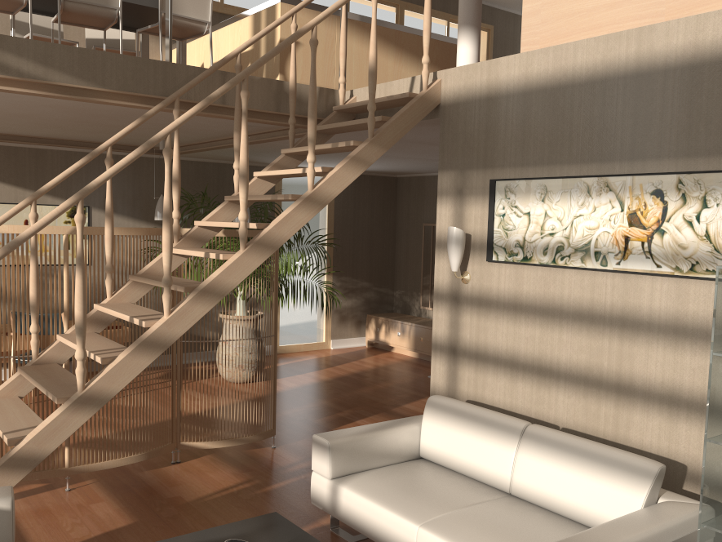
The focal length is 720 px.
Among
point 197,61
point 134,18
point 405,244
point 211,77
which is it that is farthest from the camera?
point 405,244

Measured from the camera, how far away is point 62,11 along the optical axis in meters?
5.19

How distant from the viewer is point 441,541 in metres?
3.07

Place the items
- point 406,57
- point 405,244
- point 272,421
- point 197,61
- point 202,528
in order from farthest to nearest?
1. point 405,244
2. point 197,61
3. point 406,57
4. point 272,421
5. point 202,528

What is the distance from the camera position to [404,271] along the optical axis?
33.5 ft

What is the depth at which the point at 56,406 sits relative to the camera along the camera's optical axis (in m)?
4.46

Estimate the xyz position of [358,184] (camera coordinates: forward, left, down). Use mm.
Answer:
(9891, 31, -1183)

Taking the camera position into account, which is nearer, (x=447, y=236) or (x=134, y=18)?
(x=447, y=236)

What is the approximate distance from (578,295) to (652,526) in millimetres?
1358

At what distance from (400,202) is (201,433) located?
533 centimetres

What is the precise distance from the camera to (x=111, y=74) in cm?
448

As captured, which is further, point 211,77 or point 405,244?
point 405,244

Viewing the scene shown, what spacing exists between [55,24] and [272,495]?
458 centimetres

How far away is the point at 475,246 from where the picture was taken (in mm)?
4419

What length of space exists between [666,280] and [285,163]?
271 centimetres

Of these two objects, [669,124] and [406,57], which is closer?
[669,124]

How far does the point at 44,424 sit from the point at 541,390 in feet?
8.40

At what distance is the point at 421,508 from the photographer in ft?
11.0

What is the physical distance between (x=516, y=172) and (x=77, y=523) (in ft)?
10.4

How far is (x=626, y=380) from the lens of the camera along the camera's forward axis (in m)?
3.57

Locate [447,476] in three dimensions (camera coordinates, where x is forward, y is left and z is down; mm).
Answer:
(3781, -456, 1082)

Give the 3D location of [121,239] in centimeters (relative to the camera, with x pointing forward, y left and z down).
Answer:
(462, 151, -20)

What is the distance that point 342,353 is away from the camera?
375 inches
